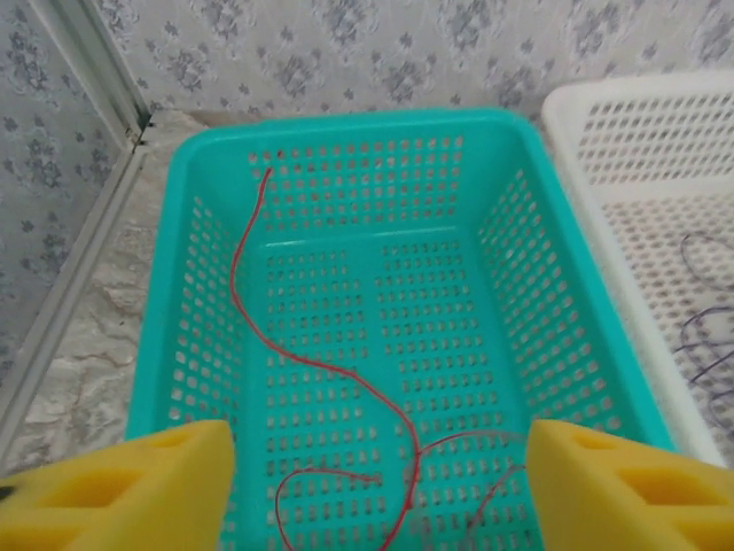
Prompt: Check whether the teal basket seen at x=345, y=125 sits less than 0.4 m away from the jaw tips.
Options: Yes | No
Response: Yes

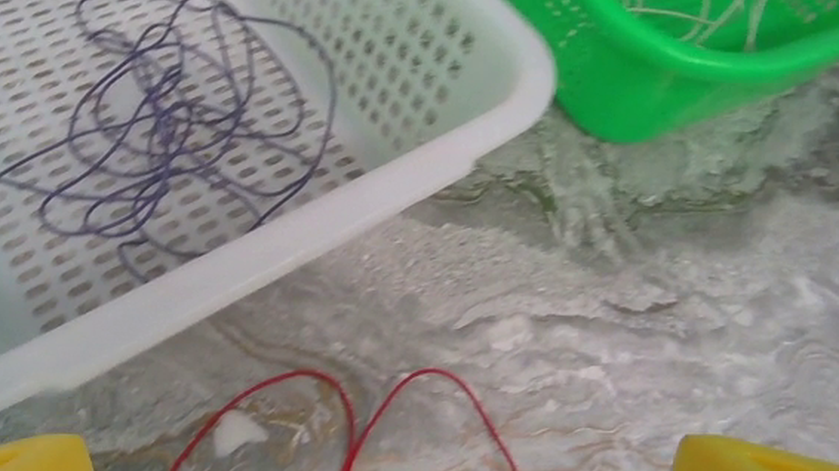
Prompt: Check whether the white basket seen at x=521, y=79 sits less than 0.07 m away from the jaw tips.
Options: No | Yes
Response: No

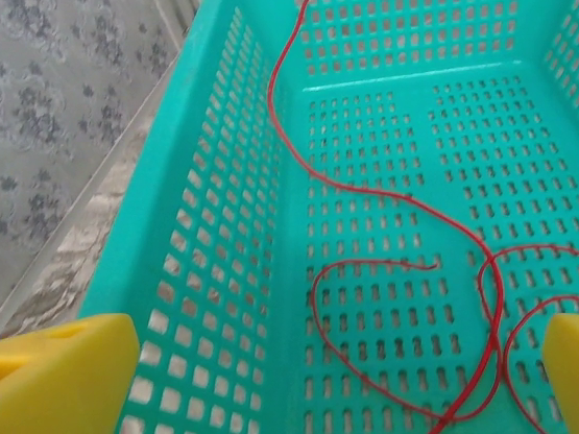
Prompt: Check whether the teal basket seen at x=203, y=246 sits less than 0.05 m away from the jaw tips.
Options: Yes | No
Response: No

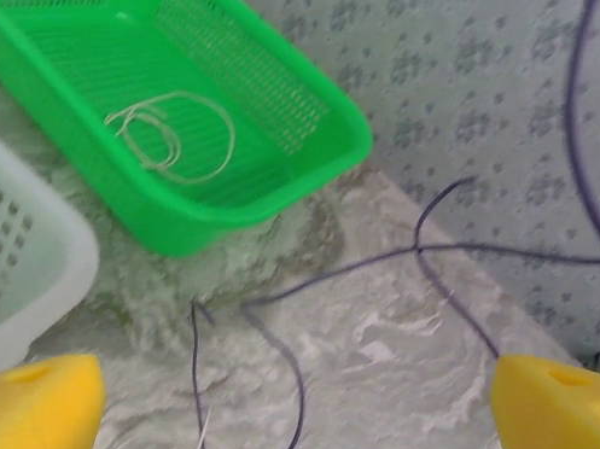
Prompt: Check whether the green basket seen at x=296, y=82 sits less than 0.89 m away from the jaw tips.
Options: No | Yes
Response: Yes

